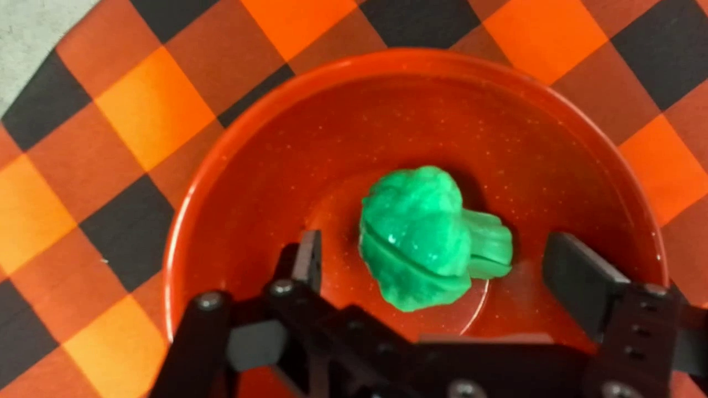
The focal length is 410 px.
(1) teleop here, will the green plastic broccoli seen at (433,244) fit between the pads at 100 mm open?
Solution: Yes.
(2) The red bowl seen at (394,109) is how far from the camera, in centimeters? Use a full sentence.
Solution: The distance between the lens and the red bowl seen at (394,109) is 14.8 cm.
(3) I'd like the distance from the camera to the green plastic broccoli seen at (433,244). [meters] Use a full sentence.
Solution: From the lens, the green plastic broccoli seen at (433,244) is about 0.132 m away.
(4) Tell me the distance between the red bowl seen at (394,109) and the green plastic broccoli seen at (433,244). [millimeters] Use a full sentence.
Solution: The Euclidean distance from the red bowl seen at (394,109) to the green plastic broccoli seen at (433,244) measures 51 mm.
